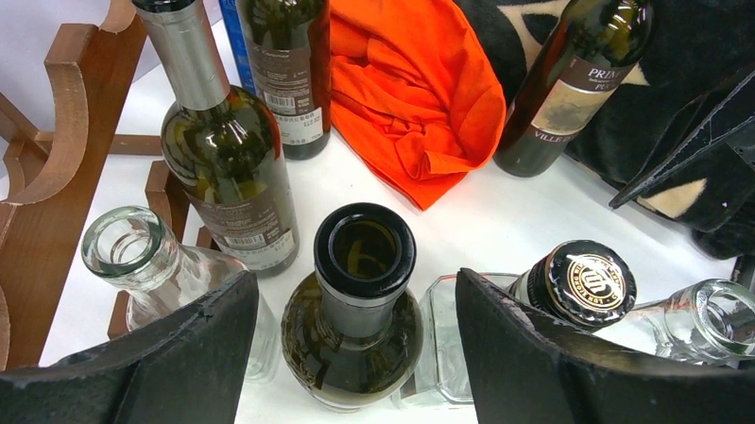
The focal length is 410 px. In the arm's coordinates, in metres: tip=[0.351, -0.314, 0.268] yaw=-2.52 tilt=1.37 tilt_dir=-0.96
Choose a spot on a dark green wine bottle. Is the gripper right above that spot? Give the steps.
Dark green wine bottle: at (283, 24)
Going straight down, the gripper lands at: (355, 278)
Gap right in the picture ≈ -0.054 m
Gap up in the picture ≈ 0.233 m
Picture right, in the arm's axes = (cos(yaw), sin(yaw)) = (cos(-2.52), sin(-2.52)) = (-0.813, -0.582)
Picture up, in the arm's axes = (-sin(yaw), cos(yaw)) = (0.582, -0.813)
Move = gap right × picture right + gap up × picture up = -0.054 × (-0.813, -0.582) + 0.233 × (0.582, -0.813) = (0.180, -0.158) m
New position = tip + move = (0.351, -0.314) + (0.180, -0.158) = (0.531, -0.472) m
Length of the move = √(0.180² + (-0.158)²) = 0.240 m
Lined up (within 0.02 m)? 0.240 ≥ 0.02, so no
